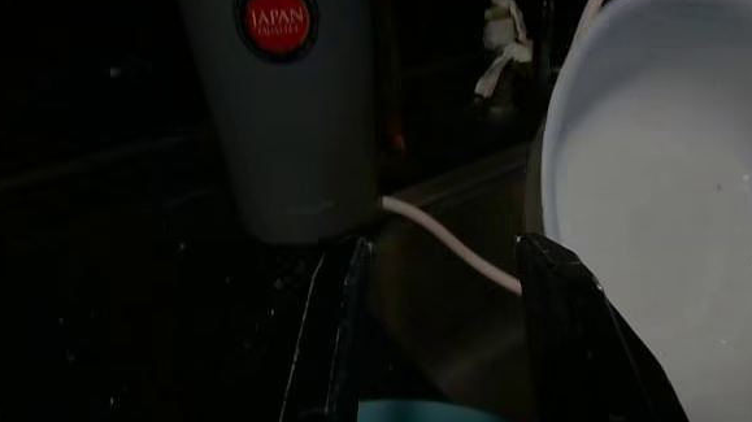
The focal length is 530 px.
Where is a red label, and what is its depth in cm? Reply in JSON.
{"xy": [278, 24], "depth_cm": 30.1}
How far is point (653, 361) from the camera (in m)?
0.073
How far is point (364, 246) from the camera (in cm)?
10.2
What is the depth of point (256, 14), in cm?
29.7
